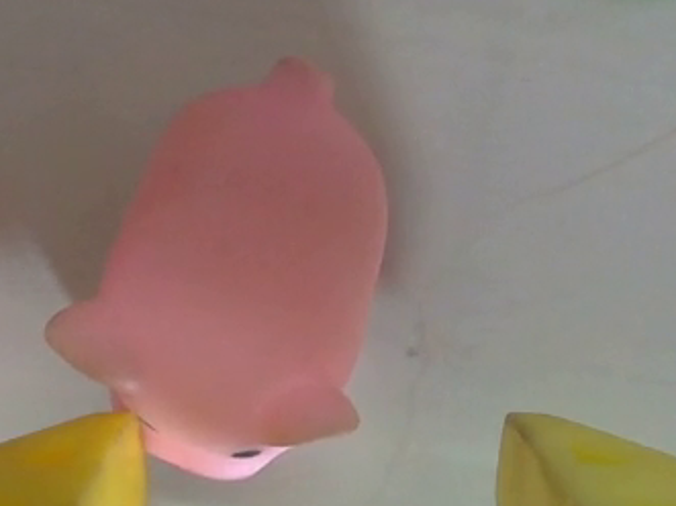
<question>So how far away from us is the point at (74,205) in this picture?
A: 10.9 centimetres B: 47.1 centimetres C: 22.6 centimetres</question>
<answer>A: 10.9 centimetres</answer>
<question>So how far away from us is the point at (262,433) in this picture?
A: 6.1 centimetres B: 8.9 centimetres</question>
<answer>B: 8.9 centimetres</answer>
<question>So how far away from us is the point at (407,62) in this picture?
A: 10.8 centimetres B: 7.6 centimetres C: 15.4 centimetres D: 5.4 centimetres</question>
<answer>A: 10.8 centimetres</answer>
